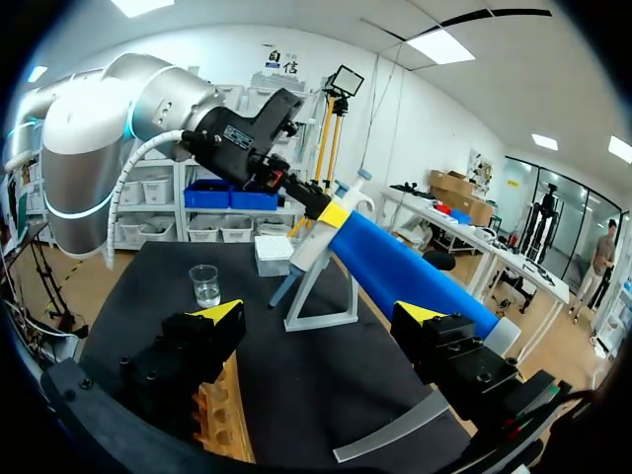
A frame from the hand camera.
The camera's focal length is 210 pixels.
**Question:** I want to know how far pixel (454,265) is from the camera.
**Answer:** roughly 4.3 ft

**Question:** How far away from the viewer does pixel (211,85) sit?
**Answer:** roughly 0.5 ft

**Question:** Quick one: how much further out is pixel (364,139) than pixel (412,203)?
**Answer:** roughly 1.3 ft

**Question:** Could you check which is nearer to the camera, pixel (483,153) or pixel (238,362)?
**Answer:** pixel (238,362)

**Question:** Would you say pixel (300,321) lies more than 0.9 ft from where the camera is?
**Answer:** yes

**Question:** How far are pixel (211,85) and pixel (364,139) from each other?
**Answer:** roughly 8.3 ft

